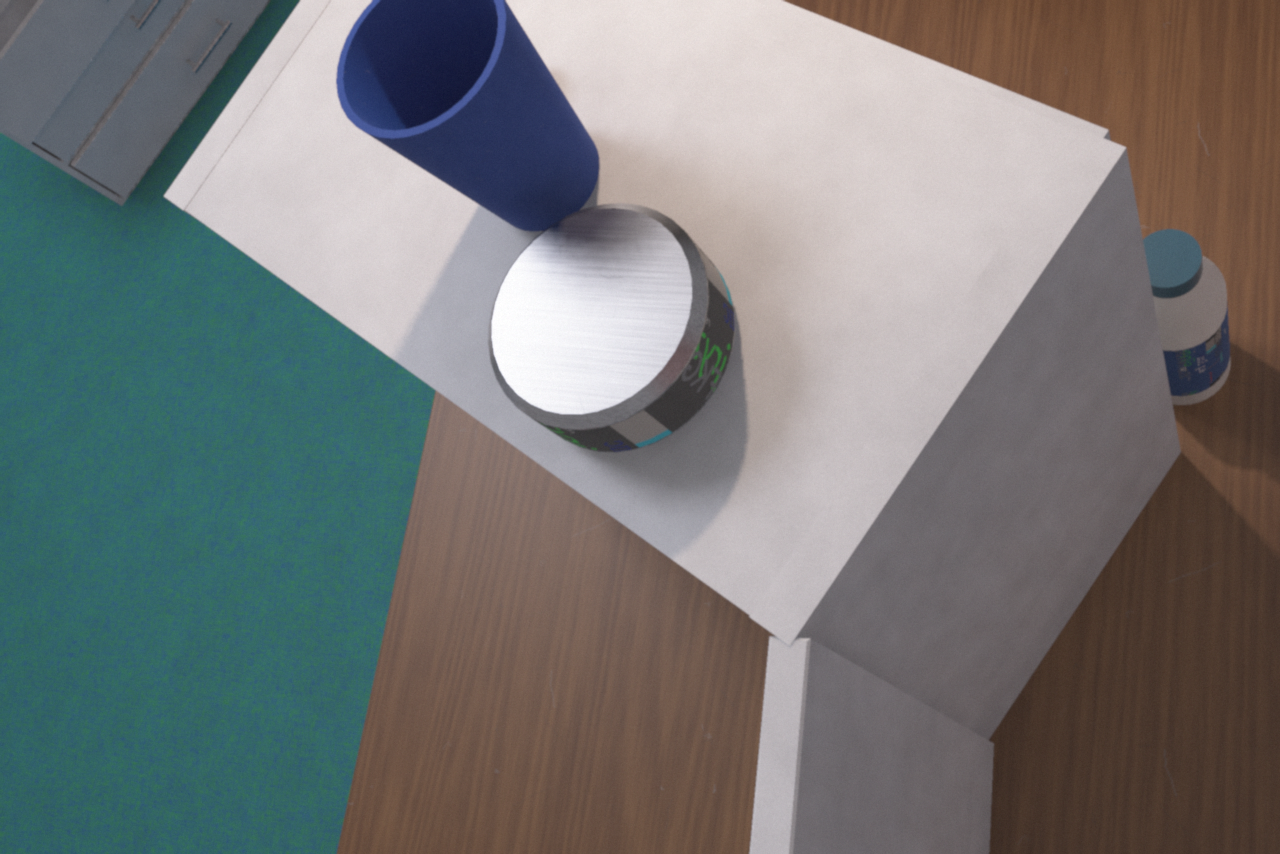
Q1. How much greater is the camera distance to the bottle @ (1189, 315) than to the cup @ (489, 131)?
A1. 18.6cm.

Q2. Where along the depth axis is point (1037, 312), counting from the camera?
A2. 44.2cm.

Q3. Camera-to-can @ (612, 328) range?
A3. 44.7cm.

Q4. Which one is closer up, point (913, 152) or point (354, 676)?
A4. Point (913, 152).

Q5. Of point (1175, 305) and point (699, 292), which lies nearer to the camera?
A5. Point (699, 292).

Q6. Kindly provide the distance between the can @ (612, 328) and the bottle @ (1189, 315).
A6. 33.1cm.

